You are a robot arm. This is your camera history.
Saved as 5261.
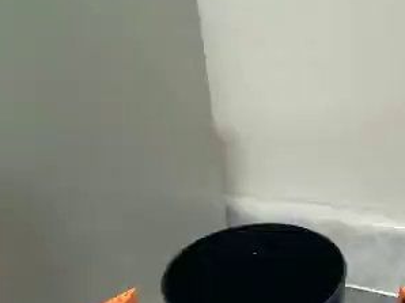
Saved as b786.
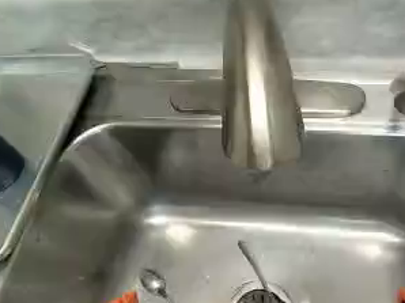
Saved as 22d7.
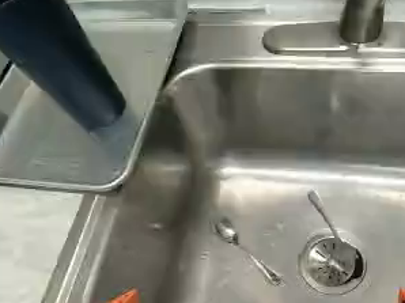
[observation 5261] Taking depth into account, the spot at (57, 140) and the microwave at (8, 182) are 3.8 cm apart.
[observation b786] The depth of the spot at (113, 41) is 55.3 cm.
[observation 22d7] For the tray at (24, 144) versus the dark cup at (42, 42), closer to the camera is the dark cup.
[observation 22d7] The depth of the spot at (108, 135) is 47.0 cm.
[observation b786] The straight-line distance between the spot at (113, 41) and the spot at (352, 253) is 50.1 cm.
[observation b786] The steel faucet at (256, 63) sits 19.4 cm from the camera.
